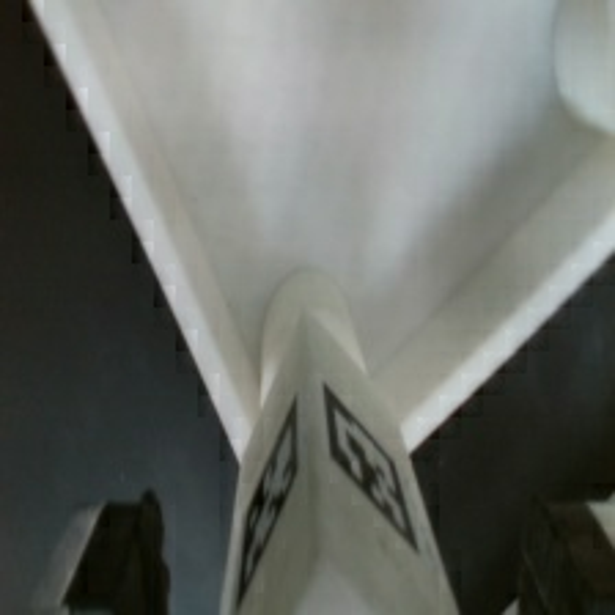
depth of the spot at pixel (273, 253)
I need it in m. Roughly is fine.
About 0.15 metres from the camera.
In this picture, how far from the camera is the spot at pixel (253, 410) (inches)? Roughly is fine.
Maybe 5 inches.
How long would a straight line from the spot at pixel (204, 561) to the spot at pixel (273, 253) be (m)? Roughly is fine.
Close to 0.08 metres.
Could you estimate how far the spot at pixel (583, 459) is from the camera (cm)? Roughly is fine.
About 18 centimetres from the camera.
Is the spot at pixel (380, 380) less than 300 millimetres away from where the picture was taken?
yes
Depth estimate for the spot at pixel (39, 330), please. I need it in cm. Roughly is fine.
The spot at pixel (39, 330) sits about 15 centimetres away.
